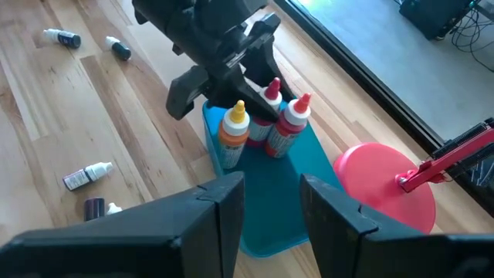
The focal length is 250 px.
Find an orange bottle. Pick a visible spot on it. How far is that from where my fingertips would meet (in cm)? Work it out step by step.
Where the fingertips would meet: pixel (276, 181), depth ≈ 10.9 cm
Orange bottle: pixel (234, 126), depth ≈ 25.5 cm
Ahead = object depth - fingertip depth = 25.5 - 10.9 = 14.6 cm
Right of the fingertips ≈ -2.8 cm
Down from the fingertips ≈ -3.1 cm
Total distance = √(ahead² + right² + down²) = √(14.6² + (-2.8)² + (-3.1)²) = 15.2 cm
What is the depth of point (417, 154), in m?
0.421
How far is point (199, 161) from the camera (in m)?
0.331
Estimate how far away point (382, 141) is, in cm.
42.0
